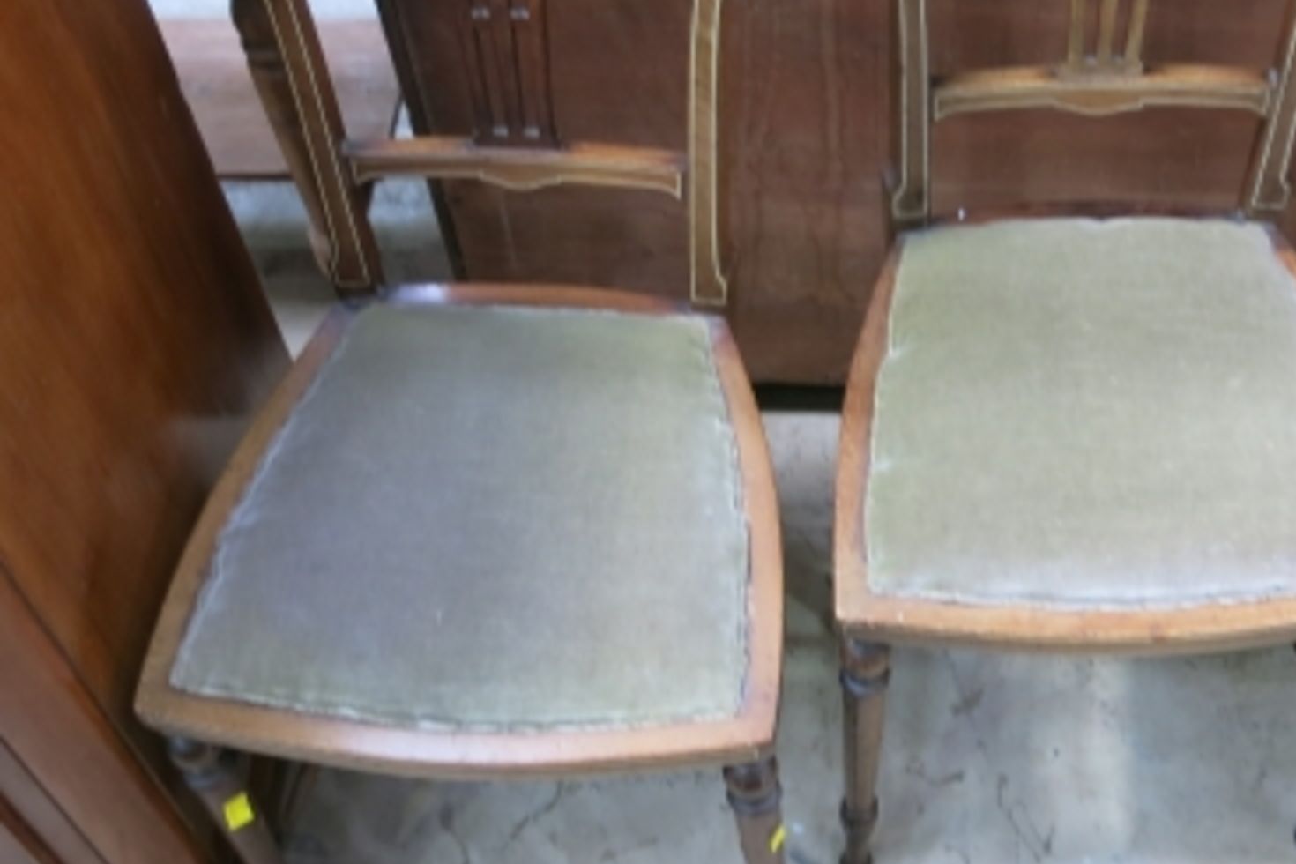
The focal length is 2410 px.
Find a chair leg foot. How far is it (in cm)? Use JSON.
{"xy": [862, 747], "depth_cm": 174.6}
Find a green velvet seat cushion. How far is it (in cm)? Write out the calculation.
Location: (491, 532)
Endpoints: (197, 603), (735, 476)
Apparent span = √((735 - 197)² + (603 - 476)²) = 553 px
True span ≈ 37.3 cm
Distance from the camera = focal length × true span / apparent span = 2410 × 37.3 / 553 = 162.6 cm
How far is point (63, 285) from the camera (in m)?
1.543
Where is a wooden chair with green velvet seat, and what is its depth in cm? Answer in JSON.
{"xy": [491, 415], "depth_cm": 170.9}
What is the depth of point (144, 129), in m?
1.646
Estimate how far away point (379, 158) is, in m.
1.740
